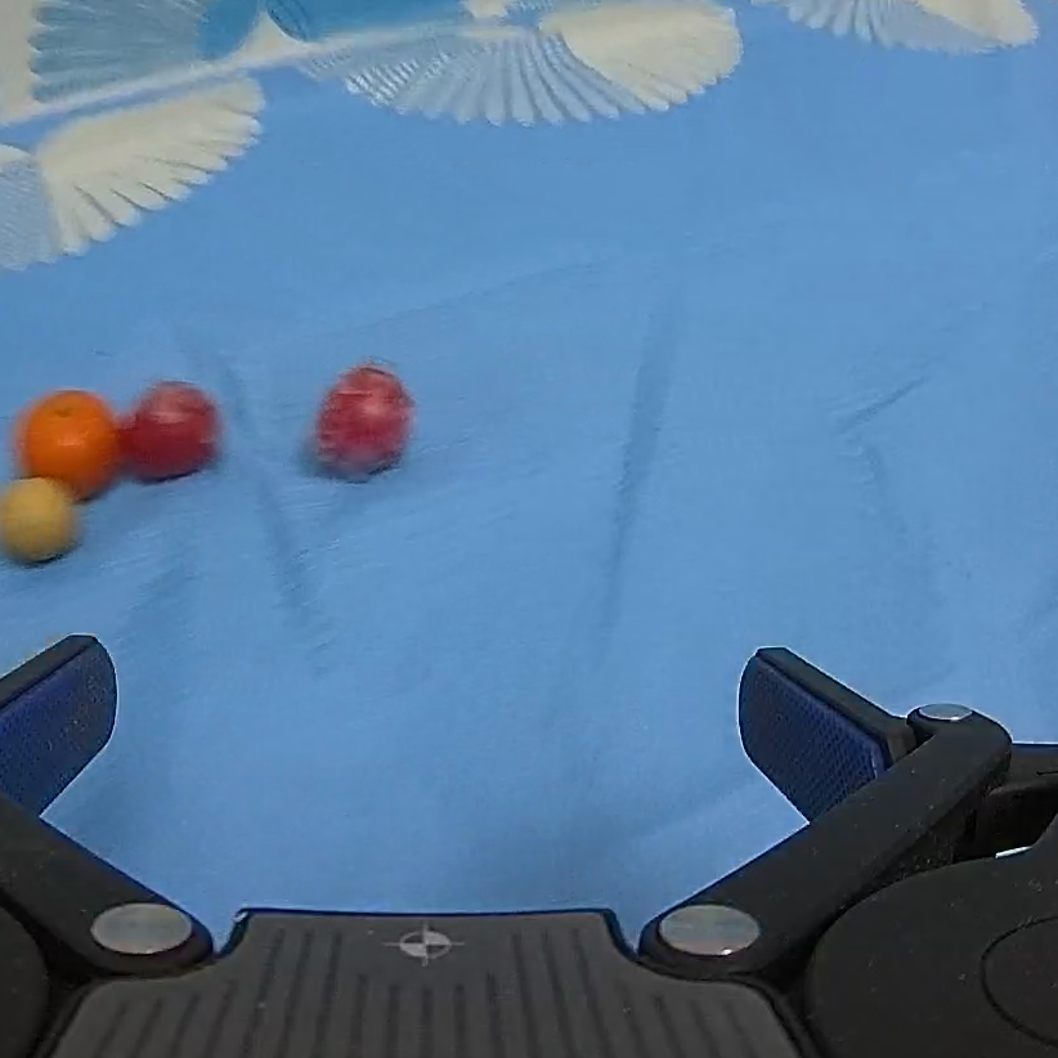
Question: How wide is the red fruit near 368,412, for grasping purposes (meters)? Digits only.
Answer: 0.027

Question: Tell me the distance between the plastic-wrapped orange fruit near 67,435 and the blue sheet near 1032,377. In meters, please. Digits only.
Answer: 0.330

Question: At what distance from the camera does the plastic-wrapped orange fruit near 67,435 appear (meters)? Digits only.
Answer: 0.287

